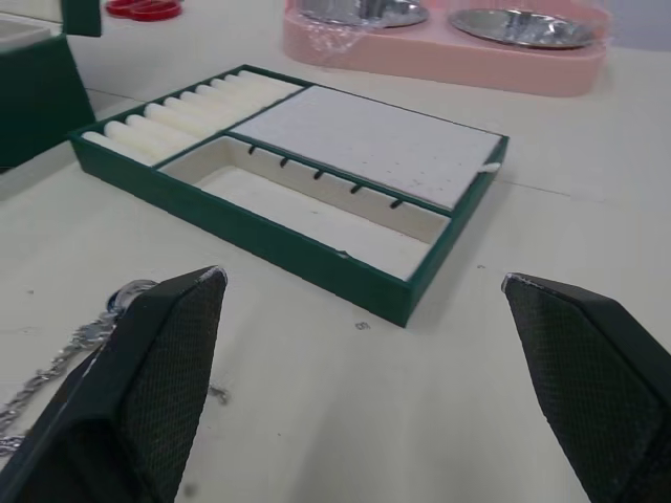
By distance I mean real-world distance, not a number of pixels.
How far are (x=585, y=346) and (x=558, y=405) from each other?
0.02m

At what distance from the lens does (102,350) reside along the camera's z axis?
62mm

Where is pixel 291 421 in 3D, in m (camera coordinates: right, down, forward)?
(-0.014, 0.055, 0.136)

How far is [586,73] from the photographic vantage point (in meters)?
0.36

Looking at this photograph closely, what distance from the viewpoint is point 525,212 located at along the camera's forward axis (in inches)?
9.23

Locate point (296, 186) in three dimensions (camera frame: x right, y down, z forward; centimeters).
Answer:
(-2.1, -3.8, 23.2)

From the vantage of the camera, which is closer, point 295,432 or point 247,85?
point 295,432

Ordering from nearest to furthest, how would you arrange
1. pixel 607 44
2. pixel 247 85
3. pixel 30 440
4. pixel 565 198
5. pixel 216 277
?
pixel 30 440, pixel 216 277, pixel 565 198, pixel 247 85, pixel 607 44

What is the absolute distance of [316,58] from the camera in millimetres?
407

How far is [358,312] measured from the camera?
17.2 cm

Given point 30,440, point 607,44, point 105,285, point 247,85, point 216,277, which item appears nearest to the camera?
point 30,440

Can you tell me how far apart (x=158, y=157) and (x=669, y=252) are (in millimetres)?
278

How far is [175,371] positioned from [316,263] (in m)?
0.11

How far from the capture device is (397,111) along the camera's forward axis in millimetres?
275

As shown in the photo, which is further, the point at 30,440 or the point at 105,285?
the point at 105,285

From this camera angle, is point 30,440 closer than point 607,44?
Yes

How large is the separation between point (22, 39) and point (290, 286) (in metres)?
0.21

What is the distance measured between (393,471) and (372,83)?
338 mm

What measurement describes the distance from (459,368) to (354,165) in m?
0.12

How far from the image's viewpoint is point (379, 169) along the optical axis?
22.0 cm

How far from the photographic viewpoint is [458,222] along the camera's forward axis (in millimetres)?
196

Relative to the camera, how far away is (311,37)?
39.9cm

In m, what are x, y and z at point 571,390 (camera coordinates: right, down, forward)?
(0.045, 0.026, 0.077)
